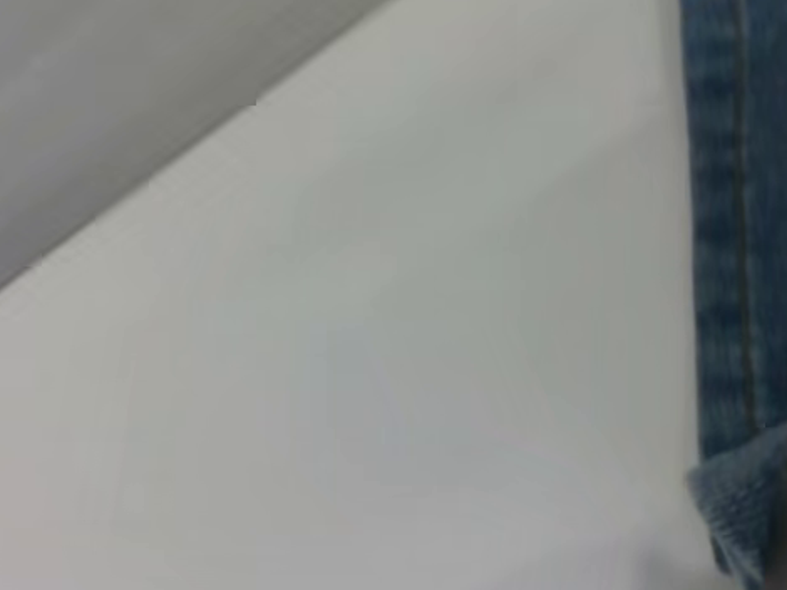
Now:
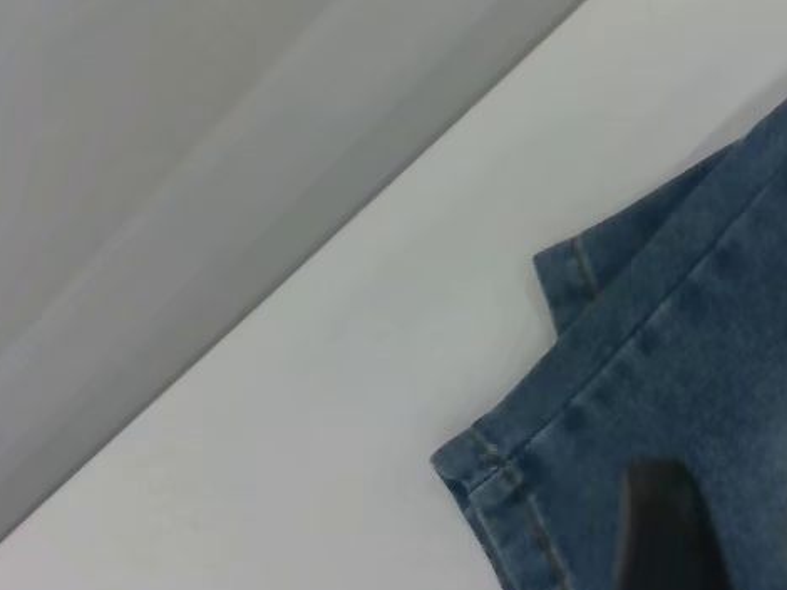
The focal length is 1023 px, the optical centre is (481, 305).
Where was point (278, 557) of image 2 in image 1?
[334, 334]
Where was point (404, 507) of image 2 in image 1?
[490, 292]
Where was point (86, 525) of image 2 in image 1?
[109, 277]
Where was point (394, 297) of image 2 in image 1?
[502, 49]
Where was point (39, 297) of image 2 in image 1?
[71, 6]
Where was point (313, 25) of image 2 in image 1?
out of view
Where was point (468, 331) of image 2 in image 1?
[589, 96]
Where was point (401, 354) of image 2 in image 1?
[503, 117]
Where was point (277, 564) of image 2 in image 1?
[332, 341]
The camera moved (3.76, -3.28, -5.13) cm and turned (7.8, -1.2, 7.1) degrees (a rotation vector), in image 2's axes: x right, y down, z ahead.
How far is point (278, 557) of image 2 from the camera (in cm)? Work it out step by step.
In image 1: (334, 334)
Lens distortion: small
Without the rotation = (334, 334) rotated by (-7.8, 1.2, -7.1) degrees = (367, 491)
Disparity in x = 367 - 278 = 89 px
Pixels from centre = 367 - 481 = -114 px
Depth = (focal length * move right - pixels from centre * move ahead) / disparity = (1023 * 3.76 - (-114) * (-5.13)) / 89 = (3846.48 - 584.82) / 89 = 3261.66 / 89 = 36.6 cm
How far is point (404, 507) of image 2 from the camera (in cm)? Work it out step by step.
In image 1: (490, 292)
Lens distortion: small
Without the rotation = (490, 292) rotated by (-7.8, 1.2, -7.1) degrees = (519, 429)
Disparity in x = 519 - 404 = 115 px
Pixels from centre = 519 - 481 = 38 px
Depth = (focal length * move right - pixels from centre * move ahead) / disparity = (1023 * 3.76 - 38 * (-5.13)) / 115 = (3846.48 - (-194.94)) / 115 = 4041.42 / 115 = 35.1 cm
